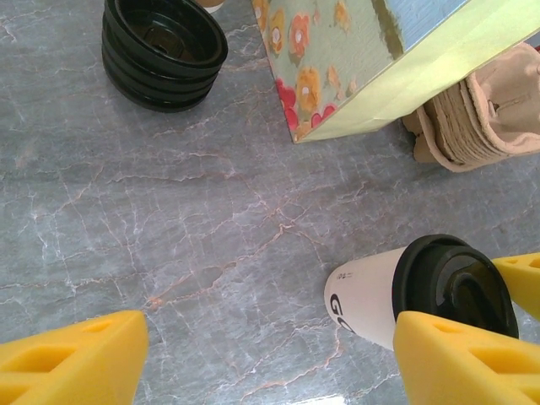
[INFO] the point at (x=526, y=240) distance from viewpoint (cm): 42.2
[INFO] the point at (x=369, y=287)/the point at (x=414, y=292) farther from lens: point at (x=369, y=287)
[INFO] further back: the point at (x=175, y=123) or the point at (x=131, y=13): point at (x=175, y=123)
[INFO] the point at (x=210, y=369) range from camera (cm): 25.8
[INFO] the point at (x=154, y=38) observed depth (cm): 24.7
